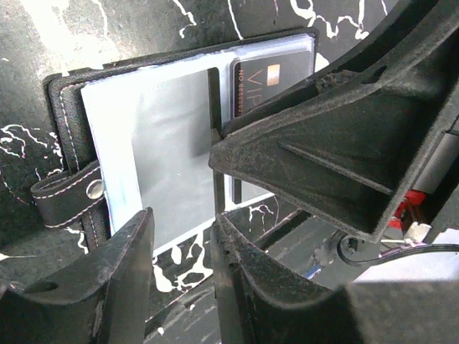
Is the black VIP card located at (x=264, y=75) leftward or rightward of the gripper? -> right
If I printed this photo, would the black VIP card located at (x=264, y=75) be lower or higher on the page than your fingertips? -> higher
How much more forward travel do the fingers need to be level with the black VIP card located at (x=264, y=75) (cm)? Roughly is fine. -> 9 centimeters
